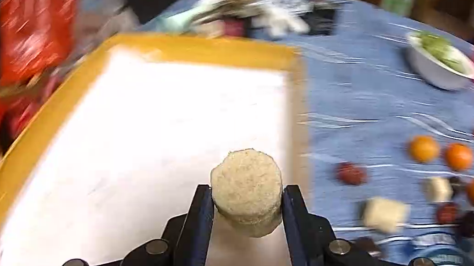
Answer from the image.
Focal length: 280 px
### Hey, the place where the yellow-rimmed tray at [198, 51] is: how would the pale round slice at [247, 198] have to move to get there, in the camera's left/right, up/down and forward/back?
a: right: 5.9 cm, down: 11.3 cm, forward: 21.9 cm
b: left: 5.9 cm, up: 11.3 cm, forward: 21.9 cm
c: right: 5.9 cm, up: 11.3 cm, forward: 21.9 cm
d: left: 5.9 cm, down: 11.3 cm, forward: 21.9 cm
b

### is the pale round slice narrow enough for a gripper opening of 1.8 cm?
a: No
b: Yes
a

